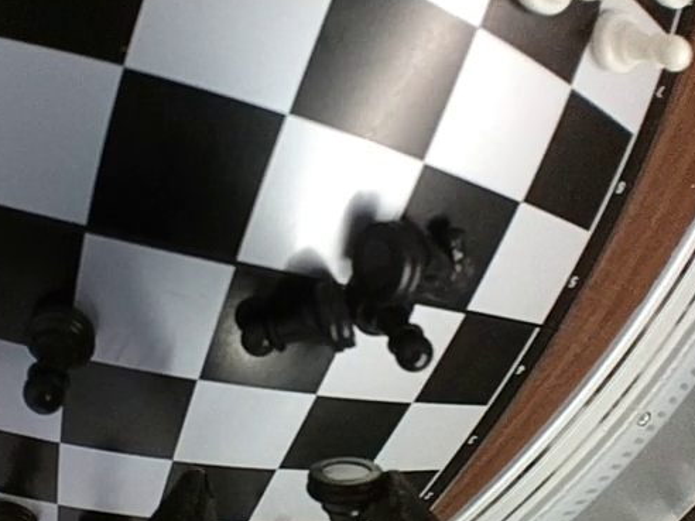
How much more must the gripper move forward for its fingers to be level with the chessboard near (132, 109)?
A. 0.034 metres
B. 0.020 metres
B.
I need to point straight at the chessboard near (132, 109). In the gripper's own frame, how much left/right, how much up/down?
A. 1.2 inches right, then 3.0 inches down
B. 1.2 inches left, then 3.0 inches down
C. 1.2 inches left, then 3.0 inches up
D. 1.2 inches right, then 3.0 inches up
C.
